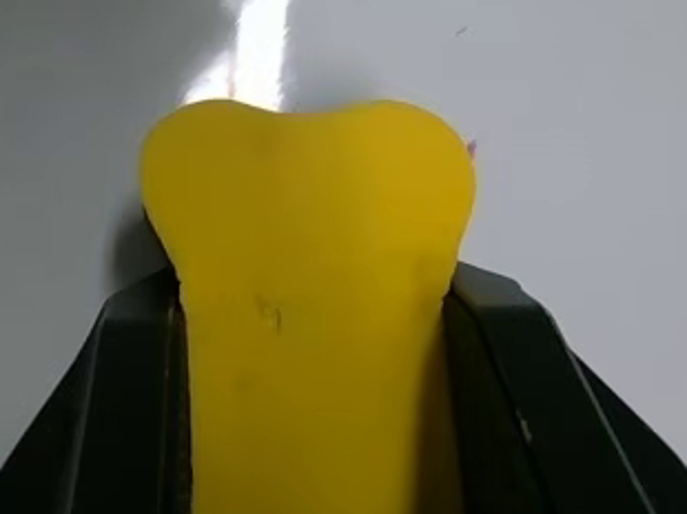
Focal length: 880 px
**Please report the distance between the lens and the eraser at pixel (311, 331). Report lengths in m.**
The depth is 0.087 metres.

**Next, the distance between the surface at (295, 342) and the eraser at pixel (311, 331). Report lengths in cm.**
They're about 0.2 centimetres apart.

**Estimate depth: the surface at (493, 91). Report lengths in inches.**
Its depth is about 4.9 inches.

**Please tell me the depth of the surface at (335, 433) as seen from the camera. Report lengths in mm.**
It's about 84 millimetres away.

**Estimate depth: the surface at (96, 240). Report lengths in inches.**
Approximately 4.2 inches.

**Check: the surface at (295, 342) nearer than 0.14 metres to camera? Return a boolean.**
True

